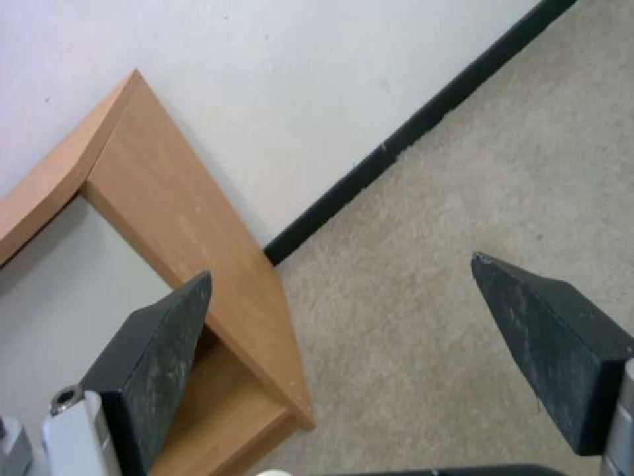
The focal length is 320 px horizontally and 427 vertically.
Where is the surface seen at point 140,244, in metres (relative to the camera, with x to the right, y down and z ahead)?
(-0.184, 0.003, 0.335)

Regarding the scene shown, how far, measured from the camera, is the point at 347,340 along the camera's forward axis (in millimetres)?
619

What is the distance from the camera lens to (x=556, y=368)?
0.084m

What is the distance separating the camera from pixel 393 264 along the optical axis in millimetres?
659

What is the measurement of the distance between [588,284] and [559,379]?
516mm

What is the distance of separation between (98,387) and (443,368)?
51.4cm

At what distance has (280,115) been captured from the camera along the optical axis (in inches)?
28.15

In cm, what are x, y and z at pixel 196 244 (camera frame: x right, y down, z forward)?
(-16.7, 0.4, 44.6)

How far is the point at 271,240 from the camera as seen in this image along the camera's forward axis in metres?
0.834

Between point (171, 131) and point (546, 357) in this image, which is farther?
point (171, 131)

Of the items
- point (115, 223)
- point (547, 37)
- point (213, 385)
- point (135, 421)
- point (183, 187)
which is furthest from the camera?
point (547, 37)

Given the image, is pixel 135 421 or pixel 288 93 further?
pixel 288 93

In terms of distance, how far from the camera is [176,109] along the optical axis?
2.079 feet

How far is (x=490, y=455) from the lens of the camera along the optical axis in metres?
0.415

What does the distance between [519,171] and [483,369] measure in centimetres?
33.1

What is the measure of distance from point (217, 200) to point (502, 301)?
58.1 cm

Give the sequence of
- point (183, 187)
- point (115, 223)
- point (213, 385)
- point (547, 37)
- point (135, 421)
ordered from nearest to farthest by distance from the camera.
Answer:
point (135, 421)
point (115, 223)
point (183, 187)
point (213, 385)
point (547, 37)

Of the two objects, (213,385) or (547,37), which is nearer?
(213,385)

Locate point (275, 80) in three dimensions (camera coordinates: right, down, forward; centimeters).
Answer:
(-8.8, -25.4, 68.1)

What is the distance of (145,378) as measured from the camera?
8.2 cm

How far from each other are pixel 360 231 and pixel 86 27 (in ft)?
1.967

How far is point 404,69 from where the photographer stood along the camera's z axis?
2.536 feet

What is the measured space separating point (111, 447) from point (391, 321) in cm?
55.9
